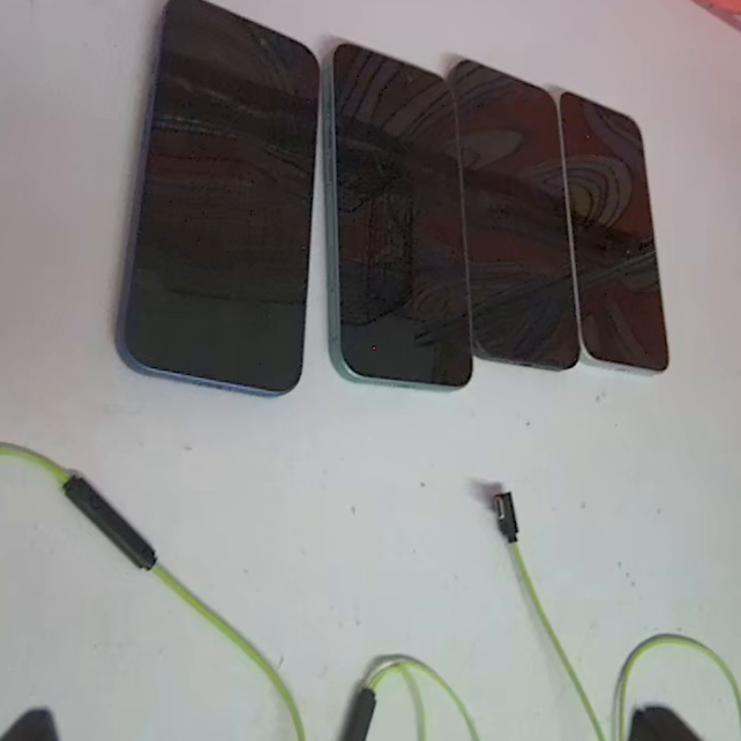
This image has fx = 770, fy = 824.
The black phone at (x=504, y=110) — how long is it? Tell me briefly.
It's about 5.9 inches long.
